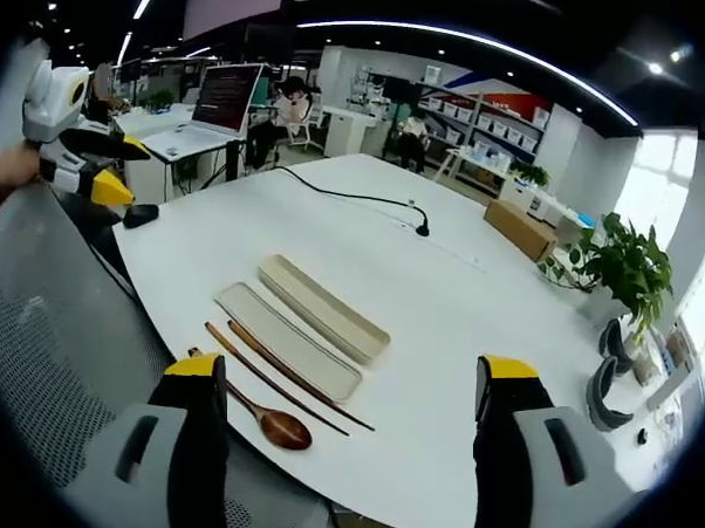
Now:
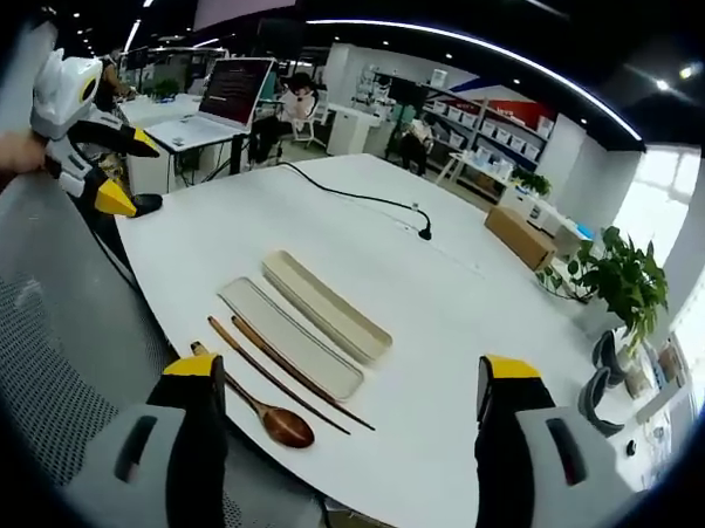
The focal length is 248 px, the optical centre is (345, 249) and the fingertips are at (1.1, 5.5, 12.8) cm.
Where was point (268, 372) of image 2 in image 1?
[265, 376]
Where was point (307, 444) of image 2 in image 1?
[305, 446]
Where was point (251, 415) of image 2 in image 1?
[248, 418]
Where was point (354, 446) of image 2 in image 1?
[353, 447]
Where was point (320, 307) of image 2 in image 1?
[317, 309]
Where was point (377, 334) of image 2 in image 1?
[375, 333]
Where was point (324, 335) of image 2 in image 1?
[321, 336]
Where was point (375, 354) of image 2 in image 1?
[373, 353]
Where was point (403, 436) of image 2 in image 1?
[401, 436]
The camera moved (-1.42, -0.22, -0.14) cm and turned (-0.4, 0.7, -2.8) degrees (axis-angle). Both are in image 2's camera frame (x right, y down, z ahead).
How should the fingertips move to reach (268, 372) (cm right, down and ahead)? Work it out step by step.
Same point in image 1: (265, 376)
Lens distortion: too large to triangulate
Depth by eye ≈ 26.3 cm
Right of the camera ≈ -9.3 cm
Down from the camera ≈ 14.9 cm
From the fingertips = (right, down, depth) - fingertips = (-9.3, 14.9, 26.3) - (1.1, 5.5, 12.8) = (-10.4, 9.4, 13.5) cm
Between the fingers? no
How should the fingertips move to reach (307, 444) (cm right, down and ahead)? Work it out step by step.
Same point in image 1: (305, 446)
Lens distortion: too large to triangulate
Depth by eye ≈ 19.5 cm
Right of the camera ≈ -3.9 cm
Down from the camera ≈ 20.1 cm
From the fingertips = (right, down, depth) - fingertips = (-3.9, 20.1, 19.5) - (1.1, 5.5, 12.8) = (-5.0, 14.6, 6.7) cm
Between the fingers? no
